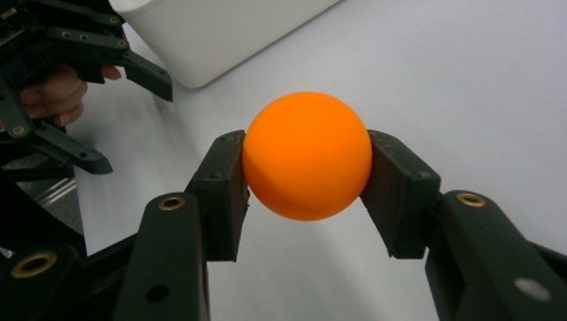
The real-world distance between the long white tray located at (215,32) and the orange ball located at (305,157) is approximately 20.9 cm.
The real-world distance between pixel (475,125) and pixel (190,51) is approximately 22.9 cm.
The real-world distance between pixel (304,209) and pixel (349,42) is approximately 22.7 cm.
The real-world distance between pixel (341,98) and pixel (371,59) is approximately 4.8 cm.
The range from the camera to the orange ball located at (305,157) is 8.5 cm.
